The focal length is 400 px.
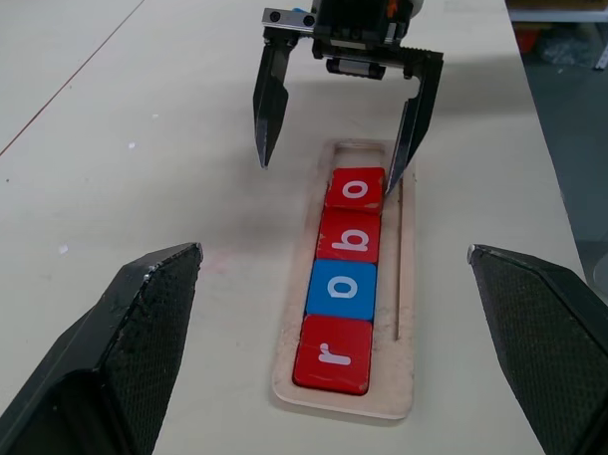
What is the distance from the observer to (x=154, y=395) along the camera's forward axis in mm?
72

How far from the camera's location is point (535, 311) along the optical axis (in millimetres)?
76

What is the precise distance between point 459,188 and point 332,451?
0.164m

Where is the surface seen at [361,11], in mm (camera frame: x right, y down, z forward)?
(28, -105, 189)

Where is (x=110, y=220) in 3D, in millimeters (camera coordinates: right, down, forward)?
(-118, -4, 235)

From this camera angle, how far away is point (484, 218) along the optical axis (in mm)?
223

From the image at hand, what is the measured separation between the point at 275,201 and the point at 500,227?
0.426ft

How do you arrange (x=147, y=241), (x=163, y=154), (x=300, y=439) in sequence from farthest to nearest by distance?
(x=163, y=154) → (x=147, y=241) → (x=300, y=439)

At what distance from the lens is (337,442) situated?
15.6 centimetres

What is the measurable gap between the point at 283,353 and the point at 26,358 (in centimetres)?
12.4

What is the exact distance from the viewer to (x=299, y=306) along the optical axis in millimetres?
194

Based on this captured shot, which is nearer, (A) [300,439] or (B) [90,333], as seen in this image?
(B) [90,333]

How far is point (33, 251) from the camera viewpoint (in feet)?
0.732

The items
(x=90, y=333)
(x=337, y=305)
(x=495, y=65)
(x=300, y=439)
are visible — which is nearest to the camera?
(x=90, y=333)

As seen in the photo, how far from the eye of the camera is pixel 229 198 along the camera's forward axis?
0.241m

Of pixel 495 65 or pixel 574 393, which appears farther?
pixel 495 65

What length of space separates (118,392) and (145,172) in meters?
0.222

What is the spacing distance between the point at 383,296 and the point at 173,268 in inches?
5.23

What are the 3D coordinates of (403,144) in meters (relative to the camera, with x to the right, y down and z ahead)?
(0.055, -0.045, 0.215)

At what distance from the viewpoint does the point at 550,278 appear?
0.075 metres

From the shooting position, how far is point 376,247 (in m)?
0.209

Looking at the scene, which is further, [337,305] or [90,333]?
[337,305]

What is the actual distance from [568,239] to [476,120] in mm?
106
